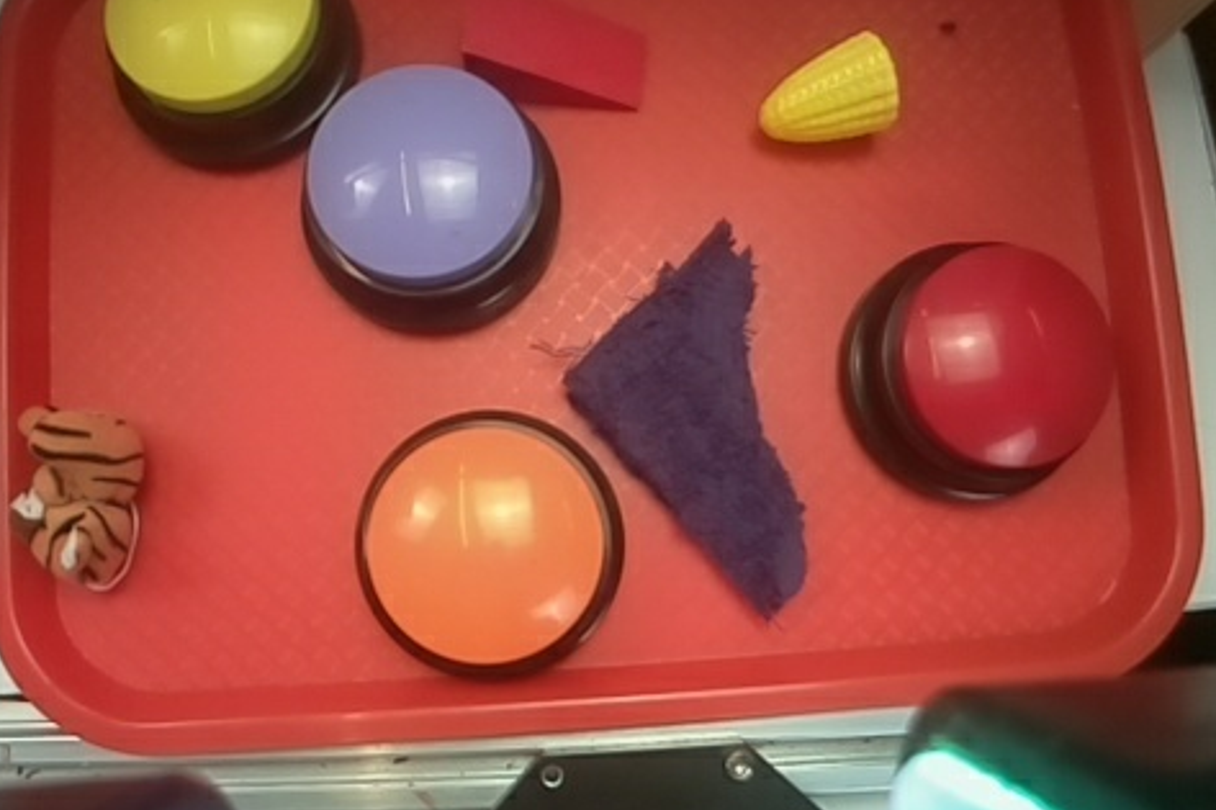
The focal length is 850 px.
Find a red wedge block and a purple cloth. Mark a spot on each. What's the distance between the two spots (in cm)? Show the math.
Red wedge block: pixel (556, 50), depth: about 29.3 cm
Purple cloth: pixel (697, 410), depth: about 28.2 cm
Difference across the image: about 13.7 cm
Depth difference = 29.3 - 28.2 = 1.1 cm
Distance = sqrt(difference across the image^2 + depth difference^2) = sqrt(13.7^2 + 1.1^2) = 13.7 cm
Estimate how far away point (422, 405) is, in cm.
29.1
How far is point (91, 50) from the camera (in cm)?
29.7
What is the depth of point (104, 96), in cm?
29.6
